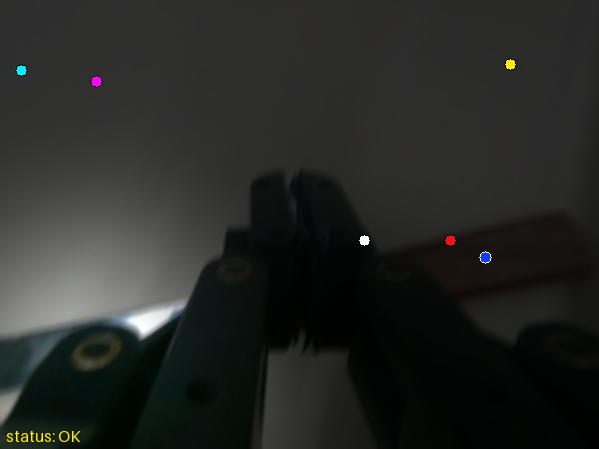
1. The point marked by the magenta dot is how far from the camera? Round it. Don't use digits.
fourteen centimetres
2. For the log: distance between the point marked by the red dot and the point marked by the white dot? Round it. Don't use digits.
four centimetres
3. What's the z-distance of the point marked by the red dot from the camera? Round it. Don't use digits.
eleven centimetres
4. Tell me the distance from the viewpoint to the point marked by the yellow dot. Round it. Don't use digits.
thirteen centimetres
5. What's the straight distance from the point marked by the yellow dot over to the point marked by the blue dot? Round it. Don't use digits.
six centimetres
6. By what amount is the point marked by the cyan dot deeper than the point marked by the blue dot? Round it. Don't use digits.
three centimetres
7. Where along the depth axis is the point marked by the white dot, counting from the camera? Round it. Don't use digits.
eight centimetres
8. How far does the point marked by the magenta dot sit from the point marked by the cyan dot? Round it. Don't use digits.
three centimetres
